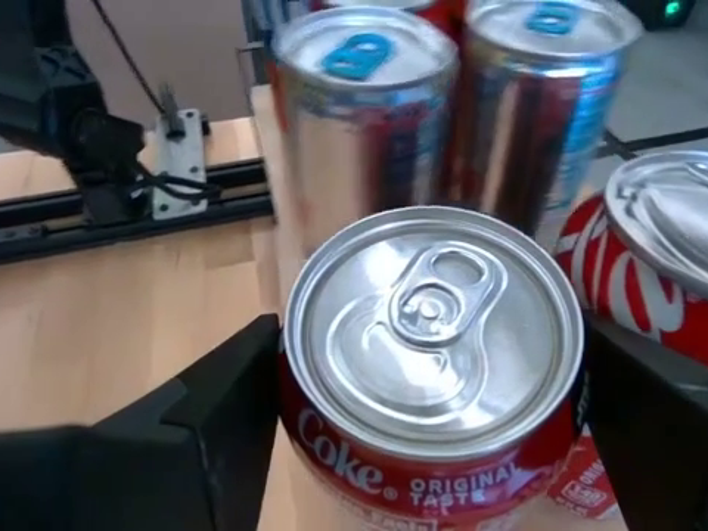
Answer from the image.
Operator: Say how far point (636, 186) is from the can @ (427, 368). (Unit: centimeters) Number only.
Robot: 7.4
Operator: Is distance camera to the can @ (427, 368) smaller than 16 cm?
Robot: Yes.
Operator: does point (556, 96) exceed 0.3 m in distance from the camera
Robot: No.
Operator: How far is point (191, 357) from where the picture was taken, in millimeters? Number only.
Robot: 397
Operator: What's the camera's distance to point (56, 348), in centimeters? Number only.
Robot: 40.7
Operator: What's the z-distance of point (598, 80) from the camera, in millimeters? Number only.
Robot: 142
